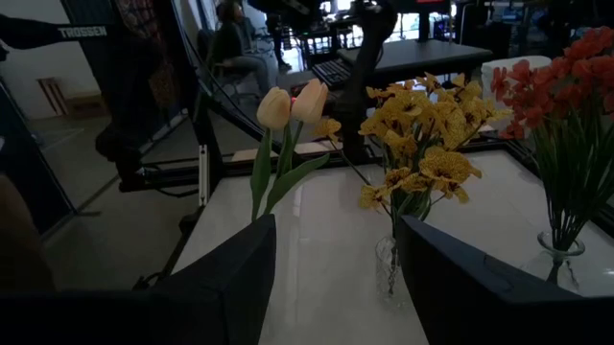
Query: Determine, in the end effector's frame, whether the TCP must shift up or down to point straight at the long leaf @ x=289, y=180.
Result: down
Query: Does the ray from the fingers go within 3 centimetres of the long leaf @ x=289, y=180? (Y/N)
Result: N
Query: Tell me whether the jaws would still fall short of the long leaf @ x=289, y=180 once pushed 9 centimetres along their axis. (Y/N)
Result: Y
